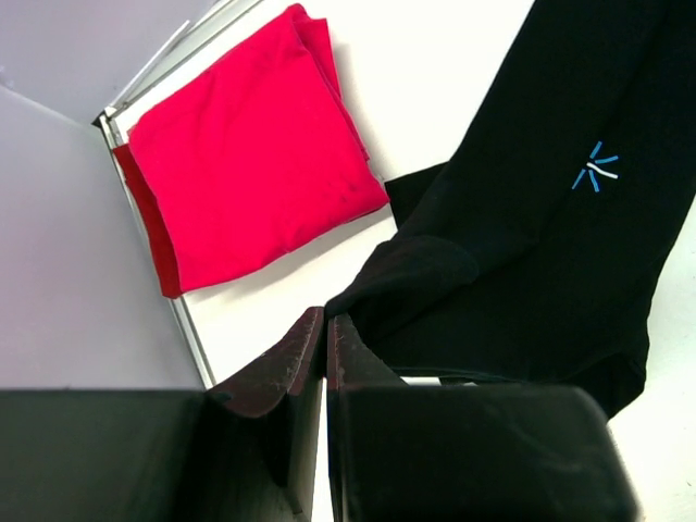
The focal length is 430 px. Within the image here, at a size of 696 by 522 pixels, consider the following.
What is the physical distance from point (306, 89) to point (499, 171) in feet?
0.67

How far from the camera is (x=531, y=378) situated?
346mm

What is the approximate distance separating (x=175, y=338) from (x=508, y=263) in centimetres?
42.7

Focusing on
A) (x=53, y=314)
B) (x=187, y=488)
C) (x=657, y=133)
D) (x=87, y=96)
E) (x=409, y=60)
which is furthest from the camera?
(x=87, y=96)

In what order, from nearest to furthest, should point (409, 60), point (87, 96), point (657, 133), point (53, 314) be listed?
point (657, 133), point (53, 314), point (409, 60), point (87, 96)

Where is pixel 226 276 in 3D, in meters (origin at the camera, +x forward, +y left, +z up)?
(0.433, 0.118, -0.009)

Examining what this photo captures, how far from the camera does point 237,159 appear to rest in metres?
0.44

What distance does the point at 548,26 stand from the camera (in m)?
0.40

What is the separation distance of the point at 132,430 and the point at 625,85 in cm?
46.3

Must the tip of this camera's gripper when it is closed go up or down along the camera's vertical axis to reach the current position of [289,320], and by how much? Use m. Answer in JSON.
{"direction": "down", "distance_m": 0.043}

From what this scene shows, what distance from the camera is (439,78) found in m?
0.45

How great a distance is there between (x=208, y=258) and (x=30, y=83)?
1.149 feet

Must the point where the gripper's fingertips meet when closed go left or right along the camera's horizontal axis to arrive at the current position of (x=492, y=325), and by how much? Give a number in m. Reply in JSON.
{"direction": "right", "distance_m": 0.130}

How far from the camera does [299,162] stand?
42.1 centimetres

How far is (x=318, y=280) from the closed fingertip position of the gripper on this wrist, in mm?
329

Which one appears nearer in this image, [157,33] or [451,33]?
[451,33]

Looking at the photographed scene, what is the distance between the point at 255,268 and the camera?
0.43 meters

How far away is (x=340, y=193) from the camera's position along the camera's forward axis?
1.352ft

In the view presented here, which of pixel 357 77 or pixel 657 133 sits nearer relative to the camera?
pixel 657 133

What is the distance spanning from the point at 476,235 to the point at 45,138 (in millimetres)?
538

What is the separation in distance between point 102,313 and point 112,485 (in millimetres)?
521

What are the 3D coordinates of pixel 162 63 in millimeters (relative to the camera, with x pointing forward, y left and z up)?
(588, 252, 285)

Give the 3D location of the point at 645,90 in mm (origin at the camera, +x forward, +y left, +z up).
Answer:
(369, -266, 155)

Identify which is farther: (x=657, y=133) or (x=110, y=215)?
(x=110, y=215)

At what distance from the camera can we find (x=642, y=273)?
1.172 ft

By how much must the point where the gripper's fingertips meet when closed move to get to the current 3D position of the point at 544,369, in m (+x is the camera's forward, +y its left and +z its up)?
(0.202, -0.173, -0.067)

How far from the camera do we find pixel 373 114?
1.547 ft
